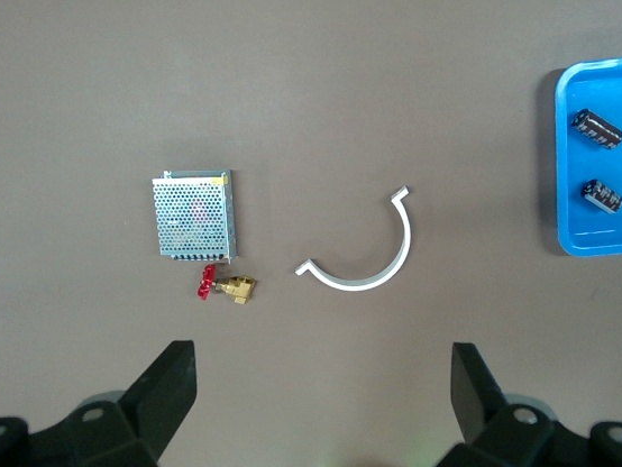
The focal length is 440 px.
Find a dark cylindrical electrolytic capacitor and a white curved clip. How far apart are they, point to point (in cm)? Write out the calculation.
Dark cylindrical electrolytic capacitor: at (597, 129), depth ≈ 56.5 cm
White curved clip: at (330, 281), depth ≈ 63.1 cm
Difference in the image plane ≈ 41.0 cm
Depth difference = 63.1 − 56.5 = 6.6 cm
Total distance = √(difference in the image plane² + depth difference²) = √(41.0² + 6.6²) = 41.5 cm
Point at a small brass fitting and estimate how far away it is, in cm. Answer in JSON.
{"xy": [240, 286], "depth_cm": 63.5}
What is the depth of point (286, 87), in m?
0.60
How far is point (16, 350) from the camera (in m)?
0.68
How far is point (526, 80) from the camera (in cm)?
59.3
